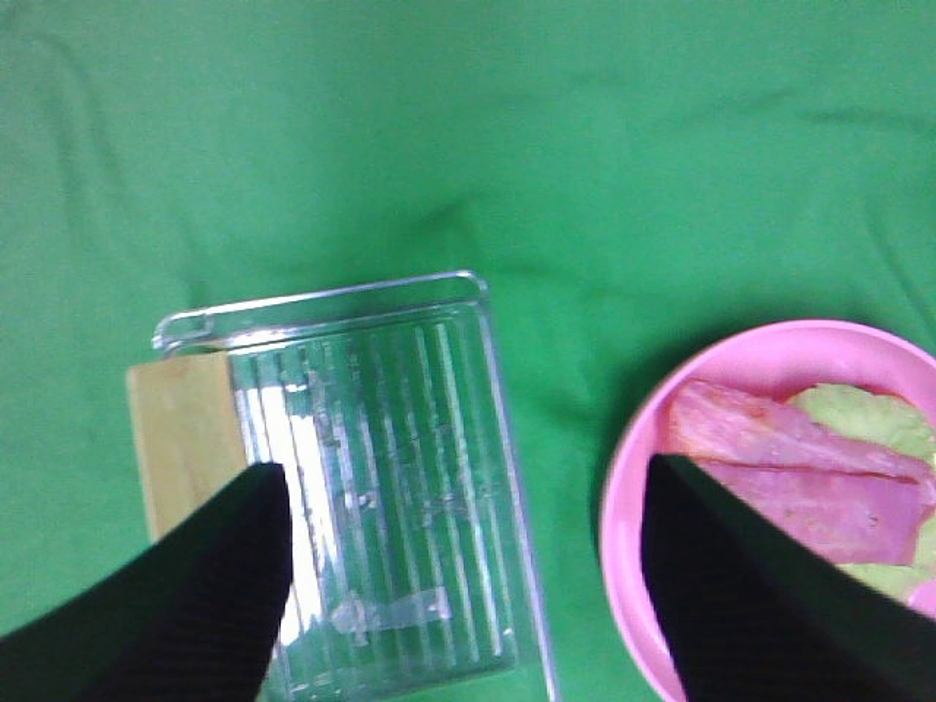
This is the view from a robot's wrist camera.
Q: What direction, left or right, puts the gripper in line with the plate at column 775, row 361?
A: right
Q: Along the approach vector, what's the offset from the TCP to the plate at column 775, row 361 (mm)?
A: 223
